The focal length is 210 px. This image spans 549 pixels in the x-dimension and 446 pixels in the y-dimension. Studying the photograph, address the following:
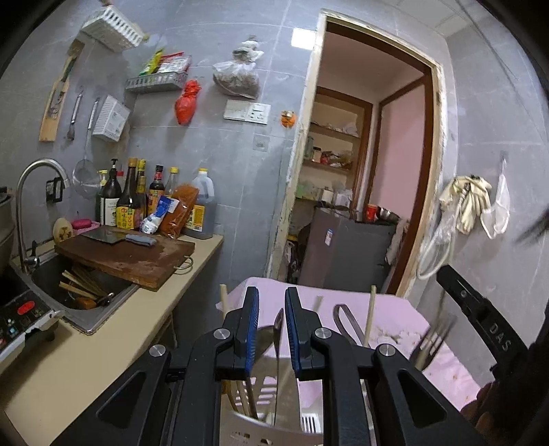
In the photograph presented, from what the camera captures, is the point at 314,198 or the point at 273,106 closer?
the point at 273,106

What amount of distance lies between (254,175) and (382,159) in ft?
4.779

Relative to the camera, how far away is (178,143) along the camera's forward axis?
720mm

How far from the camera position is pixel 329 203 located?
1.981 meters

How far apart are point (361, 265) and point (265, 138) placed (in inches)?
38.57

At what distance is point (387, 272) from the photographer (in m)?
1.299

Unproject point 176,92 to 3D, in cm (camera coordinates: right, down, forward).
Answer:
(-39.7, -61.4, 65.9)

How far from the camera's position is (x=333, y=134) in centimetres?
193.9

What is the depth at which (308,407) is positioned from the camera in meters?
0.206

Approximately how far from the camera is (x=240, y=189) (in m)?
0.780

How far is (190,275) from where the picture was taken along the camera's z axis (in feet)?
1.548

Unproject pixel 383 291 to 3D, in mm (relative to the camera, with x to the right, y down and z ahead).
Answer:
(776, 364, 1290)

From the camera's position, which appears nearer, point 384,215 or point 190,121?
point 190,121

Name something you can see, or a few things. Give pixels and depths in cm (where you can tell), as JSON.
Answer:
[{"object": "curved faucet", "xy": [20, 207]}, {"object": "dark wooden cutting board", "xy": [130, 257], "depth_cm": 41.4}, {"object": "thin metal utensil", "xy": [278, 347]}, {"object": "white slotted utensil holder", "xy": [254, 428]}, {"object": "beige counter", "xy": [102, 336], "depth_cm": 21.3}, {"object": "blurred fork", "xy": [434, 339]}]

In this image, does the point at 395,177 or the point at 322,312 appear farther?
the point at 395,177

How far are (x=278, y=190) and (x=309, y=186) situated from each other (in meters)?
1.361

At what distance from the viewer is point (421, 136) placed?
1046 mm

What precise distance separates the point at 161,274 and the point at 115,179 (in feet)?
1.579
